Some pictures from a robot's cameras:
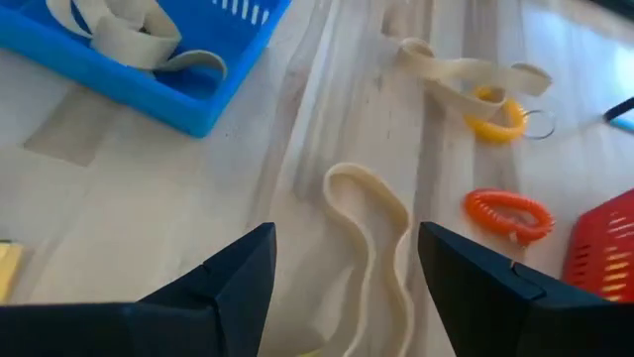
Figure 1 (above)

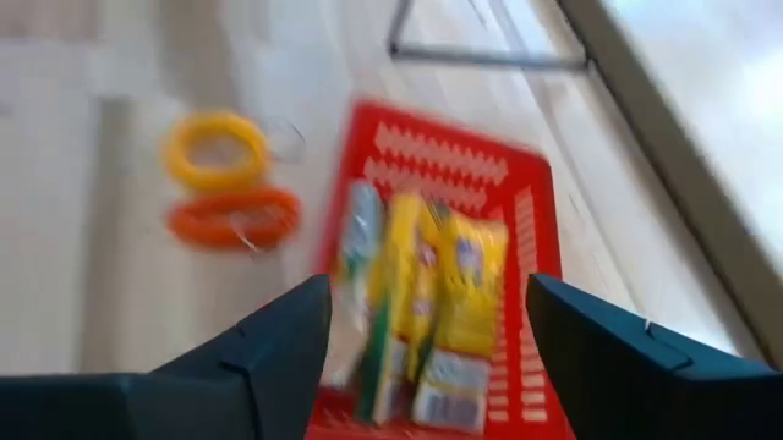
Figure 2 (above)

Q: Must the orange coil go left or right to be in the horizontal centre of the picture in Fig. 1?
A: left
